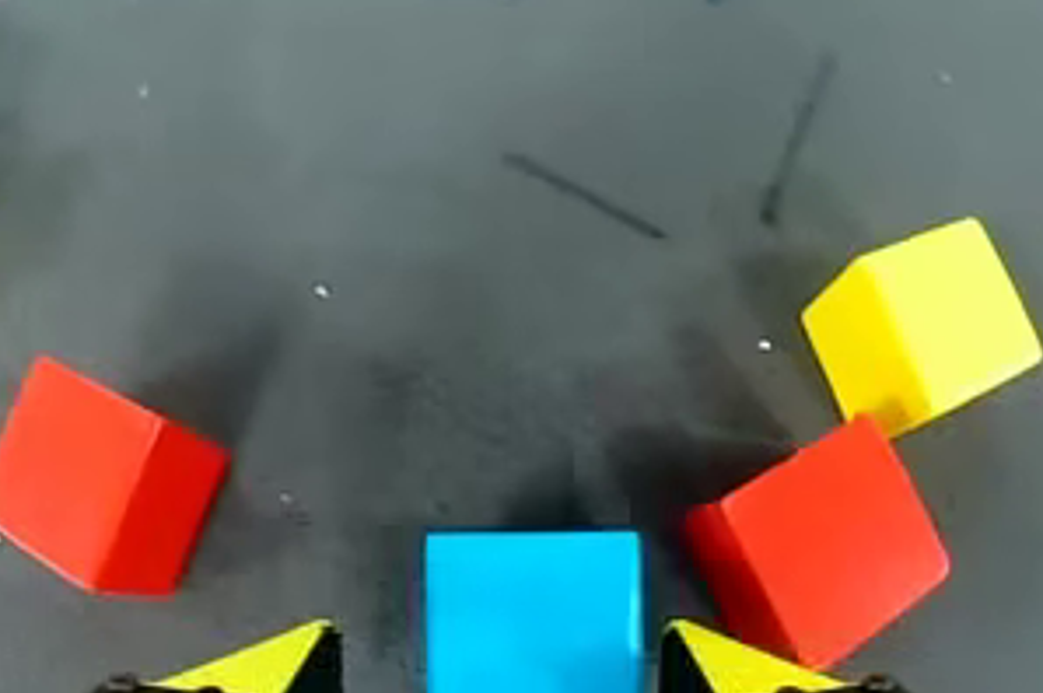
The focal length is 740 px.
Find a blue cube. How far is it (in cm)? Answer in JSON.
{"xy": [530, 610], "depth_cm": 9.6}
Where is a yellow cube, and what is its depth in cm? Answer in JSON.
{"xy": [918, 323], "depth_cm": 11.0}
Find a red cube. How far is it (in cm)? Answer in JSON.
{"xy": [96, 481], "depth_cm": 9.9}
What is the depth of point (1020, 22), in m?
0.177
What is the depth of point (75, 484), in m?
0.098
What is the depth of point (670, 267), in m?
0.146
